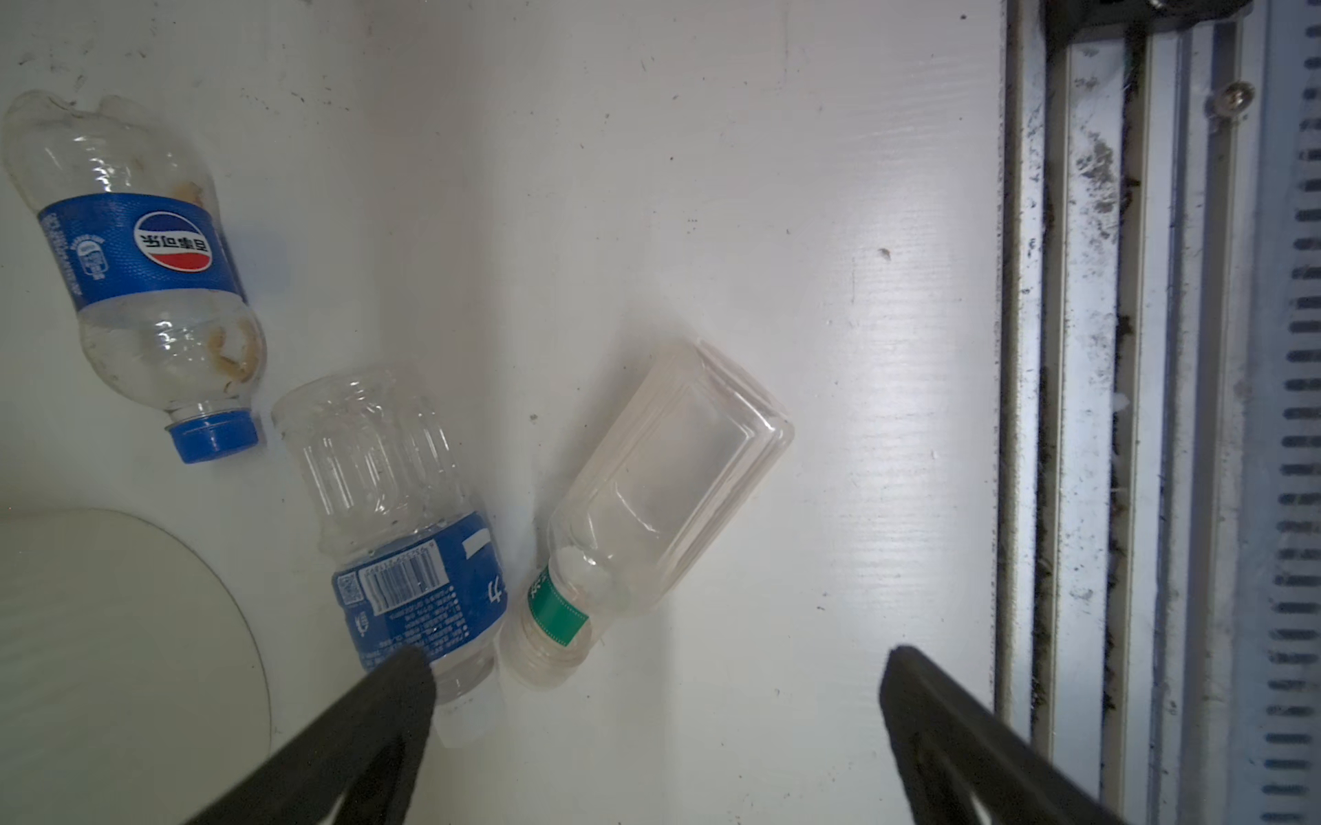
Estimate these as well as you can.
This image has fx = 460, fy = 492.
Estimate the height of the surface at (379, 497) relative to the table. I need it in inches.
2.2 inches

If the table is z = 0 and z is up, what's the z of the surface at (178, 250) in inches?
1.5 inches

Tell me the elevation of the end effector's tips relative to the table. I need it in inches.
5.4 inches

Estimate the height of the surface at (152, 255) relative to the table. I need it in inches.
1.8 inches

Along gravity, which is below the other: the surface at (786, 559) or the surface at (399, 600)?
the surface at (786, 559)

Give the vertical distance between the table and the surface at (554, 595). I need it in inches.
1.6 inches

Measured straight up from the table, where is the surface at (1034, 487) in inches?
0.0 inches

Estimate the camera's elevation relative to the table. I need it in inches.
8.9 inches

